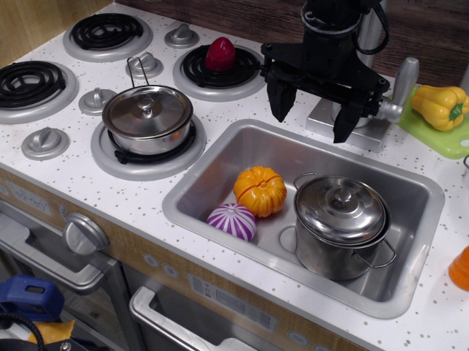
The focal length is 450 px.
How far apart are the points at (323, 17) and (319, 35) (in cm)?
1.2
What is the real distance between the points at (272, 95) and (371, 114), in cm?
8.2
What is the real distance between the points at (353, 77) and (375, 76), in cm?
1.6
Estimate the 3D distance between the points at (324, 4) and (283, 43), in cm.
7.0
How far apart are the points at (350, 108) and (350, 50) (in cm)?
4.4
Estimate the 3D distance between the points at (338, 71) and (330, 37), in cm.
4.1
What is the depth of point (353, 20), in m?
0.298
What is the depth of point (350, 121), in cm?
34.8
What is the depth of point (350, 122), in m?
0.349
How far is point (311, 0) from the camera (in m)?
0.295
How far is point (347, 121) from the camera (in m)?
0.350
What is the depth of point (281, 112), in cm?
38.5
